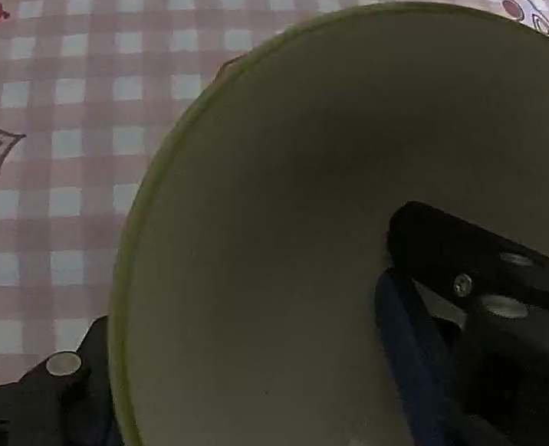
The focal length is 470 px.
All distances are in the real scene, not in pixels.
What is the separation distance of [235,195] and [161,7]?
0.470ft

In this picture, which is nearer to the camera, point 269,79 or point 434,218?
point 269,79

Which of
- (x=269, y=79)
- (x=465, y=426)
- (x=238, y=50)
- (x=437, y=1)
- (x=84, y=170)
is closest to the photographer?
(x=465, y=426)

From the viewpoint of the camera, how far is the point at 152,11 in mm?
193

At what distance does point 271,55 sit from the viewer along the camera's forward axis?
8.5 cm

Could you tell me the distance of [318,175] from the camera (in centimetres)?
11.0

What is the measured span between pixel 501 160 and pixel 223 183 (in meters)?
0.07

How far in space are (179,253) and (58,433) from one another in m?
0.04

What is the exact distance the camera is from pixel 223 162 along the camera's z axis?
0.291 ft

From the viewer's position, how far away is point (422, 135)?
0.11 meters

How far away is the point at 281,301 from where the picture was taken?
0.11m

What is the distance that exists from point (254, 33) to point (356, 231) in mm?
123

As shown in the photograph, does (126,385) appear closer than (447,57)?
Yes

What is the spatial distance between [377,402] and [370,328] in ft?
0.07

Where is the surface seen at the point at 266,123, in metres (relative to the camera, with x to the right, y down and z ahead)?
(-0.002, -0.020, 0.093)

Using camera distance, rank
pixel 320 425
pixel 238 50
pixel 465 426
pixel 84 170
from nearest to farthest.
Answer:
pixel 465 426, pixel 320 425, pixel 84 170, pixel 238 50

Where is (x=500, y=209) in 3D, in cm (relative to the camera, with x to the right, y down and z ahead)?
(6.1, -0.2, 11.8)

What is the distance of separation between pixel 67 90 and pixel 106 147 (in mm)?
32

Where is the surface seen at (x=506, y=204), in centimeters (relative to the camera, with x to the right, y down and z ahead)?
(6.3, -0.3, 11.7)

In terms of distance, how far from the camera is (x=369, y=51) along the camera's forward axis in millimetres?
96

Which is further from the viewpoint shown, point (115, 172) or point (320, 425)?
point (115, 172)

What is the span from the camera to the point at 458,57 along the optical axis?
0.323ft

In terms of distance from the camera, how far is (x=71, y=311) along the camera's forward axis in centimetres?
15.0
